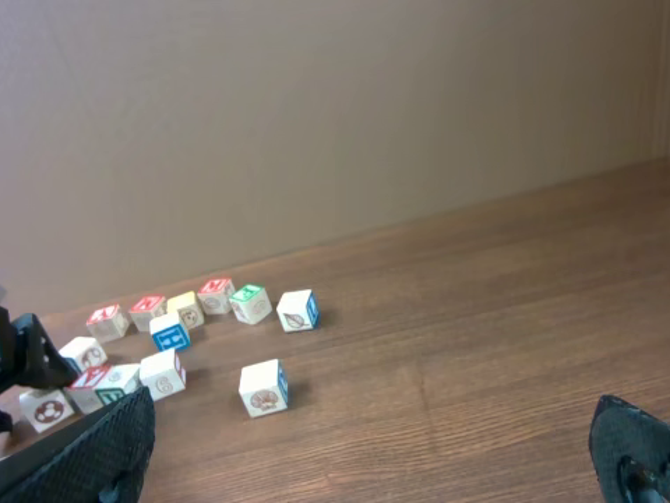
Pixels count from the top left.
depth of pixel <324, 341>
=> 43.2 centimetres
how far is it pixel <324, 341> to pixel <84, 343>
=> 25.8 centimetres
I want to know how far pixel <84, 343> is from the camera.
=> 49.2 centimetres
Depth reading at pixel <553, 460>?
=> 26.3 centimetres
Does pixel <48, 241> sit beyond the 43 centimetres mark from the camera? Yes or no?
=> yes
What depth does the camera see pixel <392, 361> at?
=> 38.2 centimetres
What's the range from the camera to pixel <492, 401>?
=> 31.6 centimetres
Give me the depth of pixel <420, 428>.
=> 31.2 centimetres
